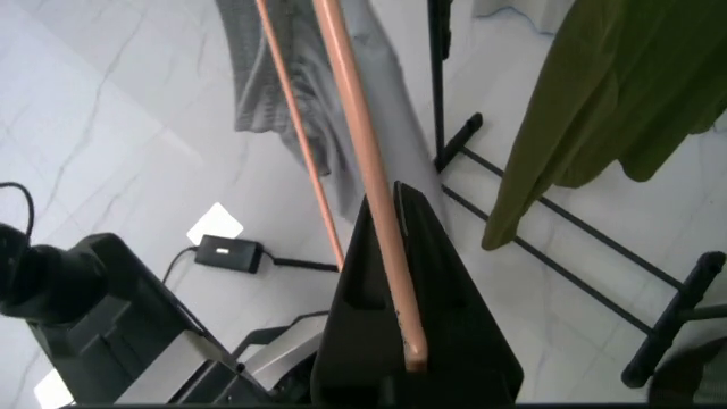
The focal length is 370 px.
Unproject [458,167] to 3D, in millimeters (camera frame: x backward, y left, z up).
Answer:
(-1173, -311, 114)

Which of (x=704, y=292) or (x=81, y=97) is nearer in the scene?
(x=704, y=292)

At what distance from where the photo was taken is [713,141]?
1045 millimetres

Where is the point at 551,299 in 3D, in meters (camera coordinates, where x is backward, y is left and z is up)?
(-0.981, -0.515, -0.261)

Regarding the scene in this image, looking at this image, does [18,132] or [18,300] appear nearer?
[18,300]

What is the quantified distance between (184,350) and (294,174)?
0.901 meters

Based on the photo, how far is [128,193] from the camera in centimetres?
138.5

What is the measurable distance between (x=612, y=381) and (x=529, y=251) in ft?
1.195

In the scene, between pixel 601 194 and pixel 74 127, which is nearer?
pixel 601 194

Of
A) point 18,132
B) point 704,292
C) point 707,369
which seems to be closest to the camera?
point 707,369

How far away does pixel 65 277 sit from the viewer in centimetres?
42.9

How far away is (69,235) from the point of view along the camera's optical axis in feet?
4.457

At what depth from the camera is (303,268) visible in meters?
1.148

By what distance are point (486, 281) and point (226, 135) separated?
106.3 centimetres

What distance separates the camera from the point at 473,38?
1.351 meters

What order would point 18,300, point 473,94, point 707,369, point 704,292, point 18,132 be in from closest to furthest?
point 18,300, point 707,369, point 704,292, point 473,94, point 18,132

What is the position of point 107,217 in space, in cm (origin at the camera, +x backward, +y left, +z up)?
(-136.0, 95.7, -5.5)

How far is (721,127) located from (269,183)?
139.6 cm

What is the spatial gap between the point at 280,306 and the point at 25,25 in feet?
6.984

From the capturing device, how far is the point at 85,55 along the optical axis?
1.727m

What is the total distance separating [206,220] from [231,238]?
12.5 cm

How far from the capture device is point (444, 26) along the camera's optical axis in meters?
0.695

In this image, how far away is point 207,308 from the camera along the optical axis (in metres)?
1.157
